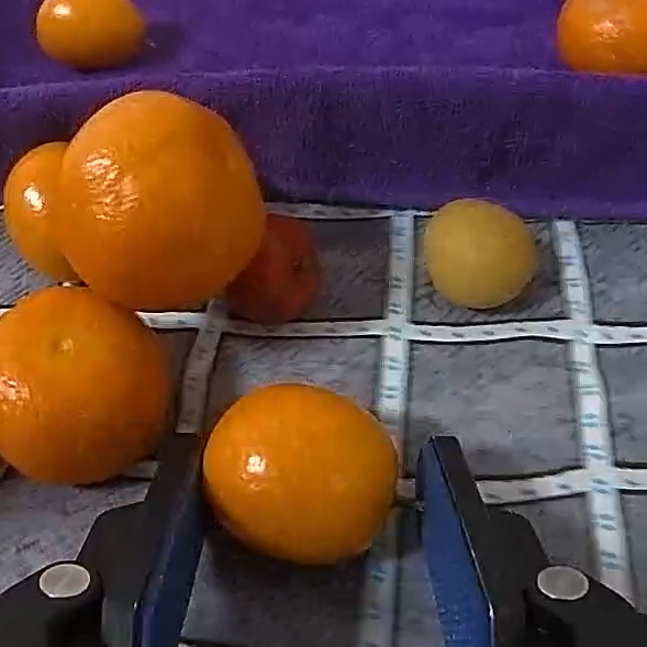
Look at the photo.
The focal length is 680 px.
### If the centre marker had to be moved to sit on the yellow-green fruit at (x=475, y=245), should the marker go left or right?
Right.

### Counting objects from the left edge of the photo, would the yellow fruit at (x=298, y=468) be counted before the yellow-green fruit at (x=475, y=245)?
Yes.

